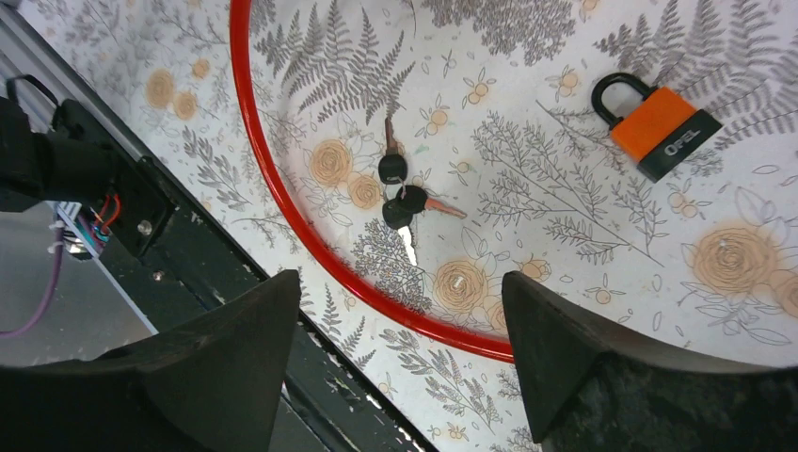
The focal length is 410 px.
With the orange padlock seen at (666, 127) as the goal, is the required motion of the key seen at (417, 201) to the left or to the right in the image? Right
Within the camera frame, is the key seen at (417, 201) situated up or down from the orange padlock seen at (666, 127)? Down
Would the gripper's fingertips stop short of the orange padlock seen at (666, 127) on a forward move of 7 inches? Nope
